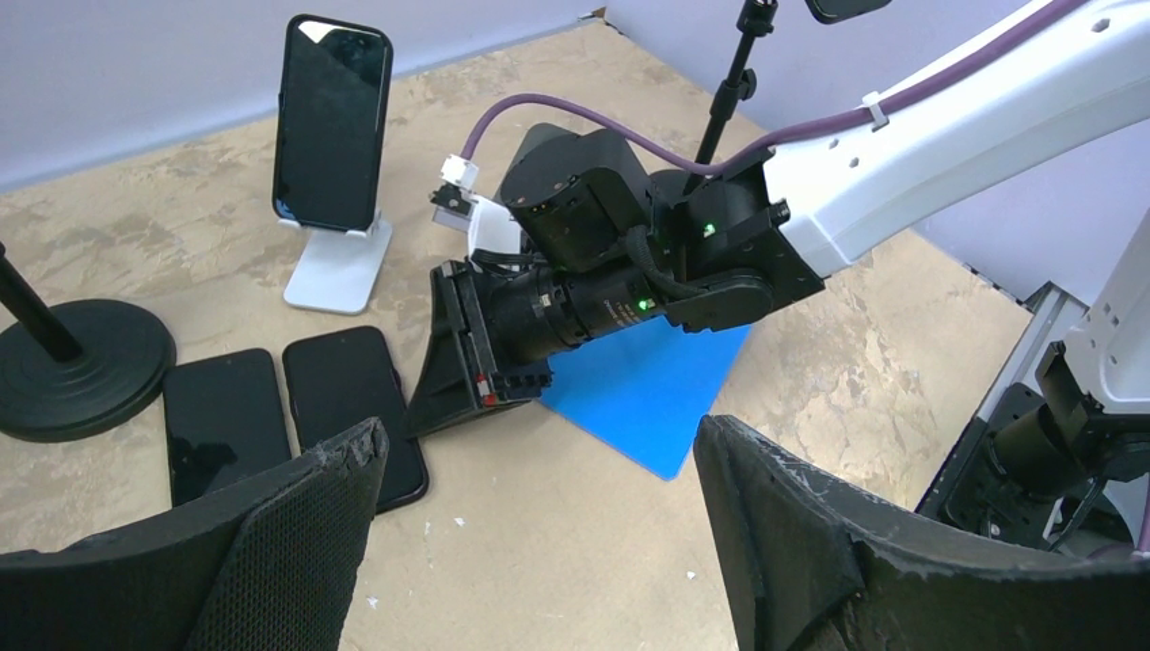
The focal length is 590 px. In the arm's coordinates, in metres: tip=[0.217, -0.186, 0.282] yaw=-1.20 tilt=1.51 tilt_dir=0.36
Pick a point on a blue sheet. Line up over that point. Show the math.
Blue sheet: at (640, 380)
Going straight down, the gripper lands at: (495, 647)
Error right in the picture ≈ 0.103 m
Error up in the picture ≈ 0.205 m
Picture right, in the arm's axes = (cos(yaw), sin(yaw)) = (cos(-1.20), sin(-1.20)) = (0.362, -0.932)
Picture up, in the arm's axes = (-sin(yaw), cos(yaw)) = (0.932, 0.362)
Move = error right × picture right + error up × picture up = 0.103 × (0.362, -0.932) + 0.205 × (0.932, 0.362) = (0.228, -0.022) m
Goal = tip + move = (0.217, -0.186) + (0.228, -0.022) = (0.445, -0.208) m
Distance to move = √(0.228² + (-0.022)²) = 0.229 m
Lined up already (within 0.02 m)? 0.229 ≥ 0.02, so no
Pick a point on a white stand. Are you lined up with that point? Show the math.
White stand: at (341, 261)
Going straight down, the gripper lands at: (495, 647)
Error right in the picture ≈ -0.160 m
Error up in the picture ≈ 0.291 m
Picture right, in the arm's axes = (cos(yaw), sin(yaw)) = (cos(-1.20), sin(-1.20)) = (0.362, -0.932)
Picture up, in the arm's axes = (-sin(yaw), cos(yaw)) = (0.932, 0.362)
Move = error right × picture right + error up × picture up = -0.160 × (0.362, -0.932) + 0.291 × (0.932, 0.362) = (0.213, 0.254) m
Goal = tip + move = (0.217, -0.186) + (0.213, 0.254) = (0.430, 0.068) m
Distance to move = √(0.213² + 0.254²) = 0.331 m
Lined up (within 0.02 m)? 0.331 ≥ 0.02, so no
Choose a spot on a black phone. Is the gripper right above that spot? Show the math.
Black phone: at (225, 423)
Going straight down, the gripper lands at: (495, 647)
Error right in the picture ≈ -0.197 m
Error up in the picture ≈ 0.128 m
Picture right, in the arm's axes = (cos(yaw), sin(yaw)) = (cos(-1.20), sin(-1.20)) = (0.362, -0.932)
Picture up, in the arm's axes = (-sin(yaw), cos(yaw)) = (0.932, 0.362)
Move = error right × picture right + error up × picture up = -0.197 × (0.362, -0.932) + 0.128 × (0.932, 0.362) = (0.048, 0.230) m
Goal = tip + move = (0.217, -0.186) + (0.048, 0.230) = (0.265, 0.044) m
Distance to move = √(0.048² + 0.230²) = 0.235 m
Lined up (within 0.02 m)? 0.235 ≥ 0.02, so no
